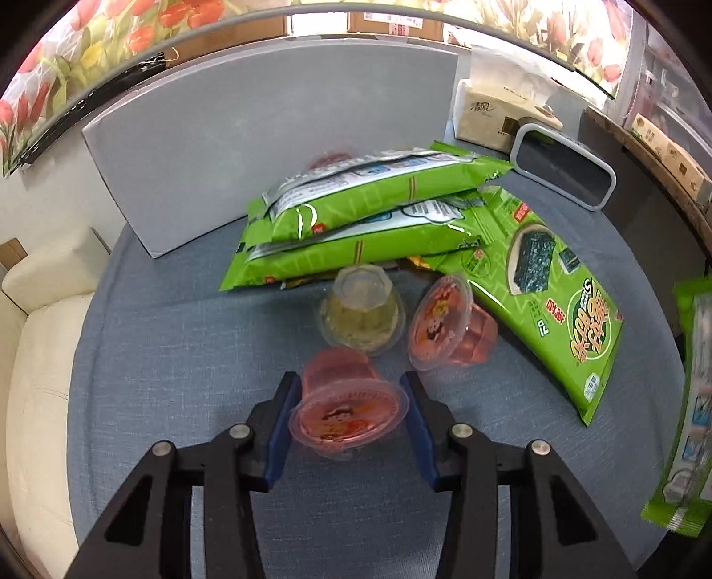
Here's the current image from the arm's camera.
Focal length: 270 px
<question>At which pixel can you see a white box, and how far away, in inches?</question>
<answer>(x=223, y=147), 5 inches</answer>
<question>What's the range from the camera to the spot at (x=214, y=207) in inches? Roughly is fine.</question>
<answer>7</answer>
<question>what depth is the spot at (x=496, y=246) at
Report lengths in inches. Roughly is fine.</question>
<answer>5</answer>
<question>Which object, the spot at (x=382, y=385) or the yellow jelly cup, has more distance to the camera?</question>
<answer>yellow jelly cup</answer>
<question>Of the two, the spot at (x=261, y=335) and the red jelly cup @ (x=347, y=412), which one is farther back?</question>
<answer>spot at (x=261, y=335)</answer>
